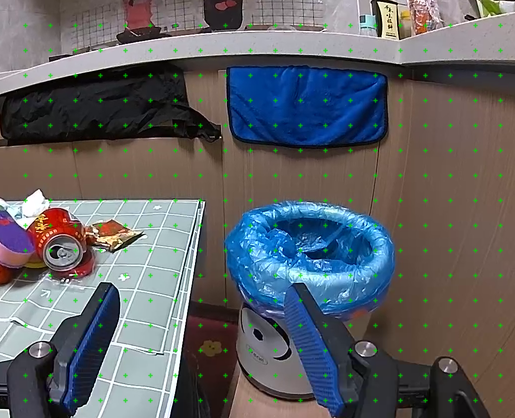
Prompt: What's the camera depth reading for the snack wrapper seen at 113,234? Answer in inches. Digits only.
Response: 17.3

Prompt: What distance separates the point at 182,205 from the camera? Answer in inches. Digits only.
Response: 21.4

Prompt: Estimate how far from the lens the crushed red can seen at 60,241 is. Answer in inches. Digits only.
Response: 12.5

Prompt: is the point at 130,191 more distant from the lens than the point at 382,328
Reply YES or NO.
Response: YES

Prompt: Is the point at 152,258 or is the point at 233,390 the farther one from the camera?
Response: point at 233,390

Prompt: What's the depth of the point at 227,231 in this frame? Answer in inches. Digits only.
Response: 30.8

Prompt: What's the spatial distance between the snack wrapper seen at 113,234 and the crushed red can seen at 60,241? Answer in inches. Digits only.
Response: 4.8

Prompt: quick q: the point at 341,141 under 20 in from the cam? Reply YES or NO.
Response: NO

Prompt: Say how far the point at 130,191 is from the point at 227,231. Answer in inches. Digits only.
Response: 11.0

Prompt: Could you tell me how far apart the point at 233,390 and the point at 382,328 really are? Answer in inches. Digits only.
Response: 14.8

